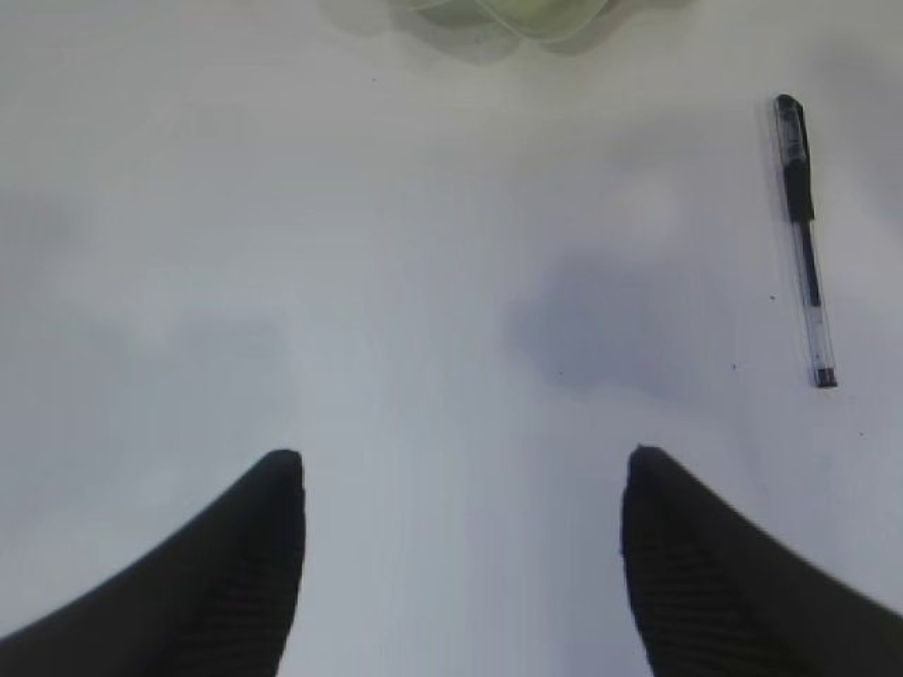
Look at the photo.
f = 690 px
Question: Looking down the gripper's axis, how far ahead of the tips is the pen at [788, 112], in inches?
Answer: 10.8 in

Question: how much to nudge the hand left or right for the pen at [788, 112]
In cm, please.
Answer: 16.9 cm right

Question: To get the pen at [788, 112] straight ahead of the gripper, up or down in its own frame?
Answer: up

